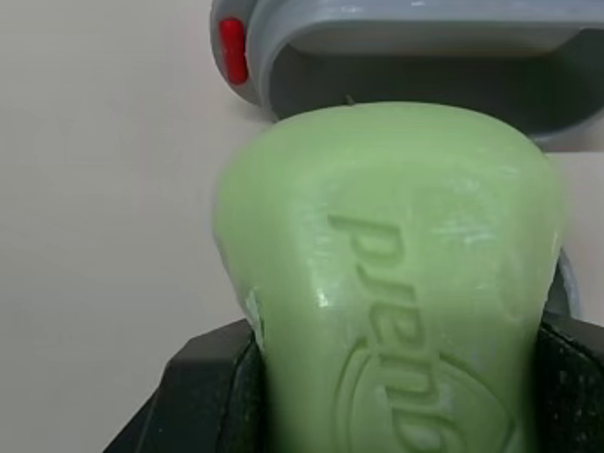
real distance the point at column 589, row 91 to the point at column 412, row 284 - 3.0 inches.
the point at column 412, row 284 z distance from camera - 3.2 inches.
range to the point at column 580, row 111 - 5.3 inches.
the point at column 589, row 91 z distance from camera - 5.3 inches.
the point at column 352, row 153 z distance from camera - 3.5 inches.
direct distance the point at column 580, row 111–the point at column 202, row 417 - 4.0 inches.
